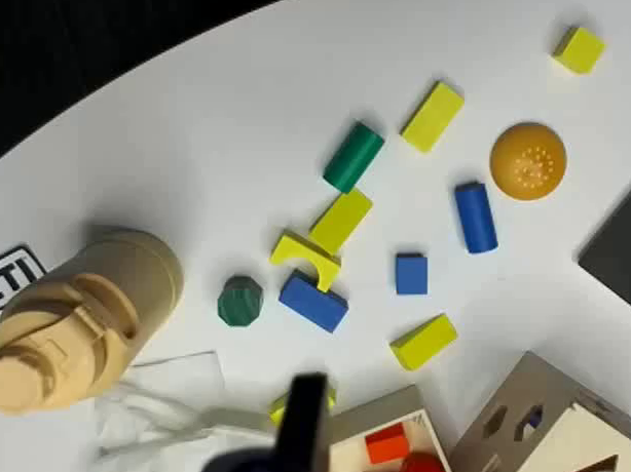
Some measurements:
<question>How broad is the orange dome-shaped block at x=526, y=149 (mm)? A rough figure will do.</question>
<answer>70</answer>
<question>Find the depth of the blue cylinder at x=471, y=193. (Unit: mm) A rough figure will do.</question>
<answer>688</answer>
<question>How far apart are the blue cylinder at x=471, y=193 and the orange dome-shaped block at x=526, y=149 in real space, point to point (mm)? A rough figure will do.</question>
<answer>66</answer>
